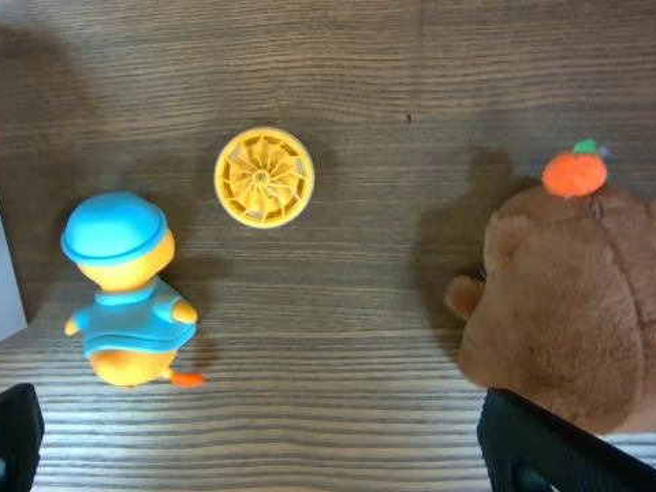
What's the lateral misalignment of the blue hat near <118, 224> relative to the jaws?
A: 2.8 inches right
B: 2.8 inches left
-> B
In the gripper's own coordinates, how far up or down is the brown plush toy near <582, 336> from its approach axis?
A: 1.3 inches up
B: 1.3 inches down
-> B
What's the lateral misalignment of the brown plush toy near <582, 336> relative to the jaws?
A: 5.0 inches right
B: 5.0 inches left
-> A
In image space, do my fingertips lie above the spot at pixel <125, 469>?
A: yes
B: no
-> A
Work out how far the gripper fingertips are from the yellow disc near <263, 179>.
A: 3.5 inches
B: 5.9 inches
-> B
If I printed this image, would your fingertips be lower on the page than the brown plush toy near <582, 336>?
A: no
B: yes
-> B
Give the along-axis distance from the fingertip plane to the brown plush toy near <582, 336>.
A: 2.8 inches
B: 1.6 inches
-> A
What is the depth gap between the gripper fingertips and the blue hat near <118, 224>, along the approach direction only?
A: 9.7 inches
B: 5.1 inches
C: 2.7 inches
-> B
